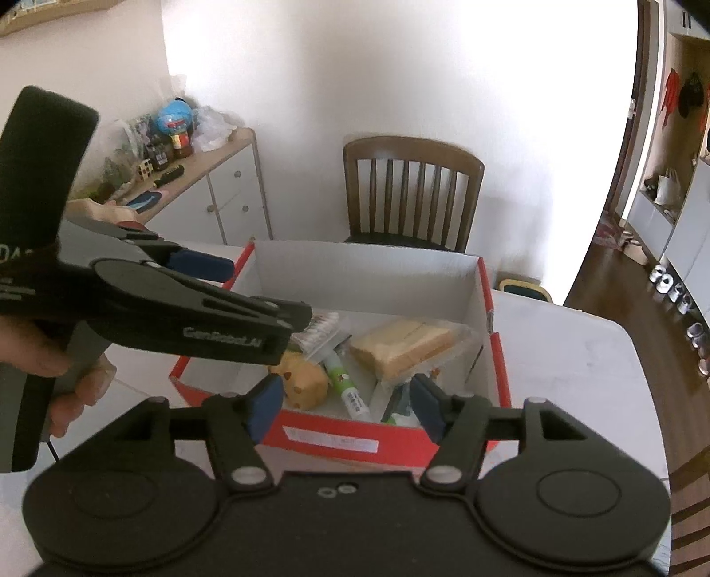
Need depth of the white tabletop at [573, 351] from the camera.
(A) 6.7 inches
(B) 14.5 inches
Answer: B
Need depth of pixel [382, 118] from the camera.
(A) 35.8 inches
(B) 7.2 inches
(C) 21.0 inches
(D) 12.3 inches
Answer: A
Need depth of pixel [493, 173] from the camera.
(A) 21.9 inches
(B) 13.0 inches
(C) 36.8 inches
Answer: C
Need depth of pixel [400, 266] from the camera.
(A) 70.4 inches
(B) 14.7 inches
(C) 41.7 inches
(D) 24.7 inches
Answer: B
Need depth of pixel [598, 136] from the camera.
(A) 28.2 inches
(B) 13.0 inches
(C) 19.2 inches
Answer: A
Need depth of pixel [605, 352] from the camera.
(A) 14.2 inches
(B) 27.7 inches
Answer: A
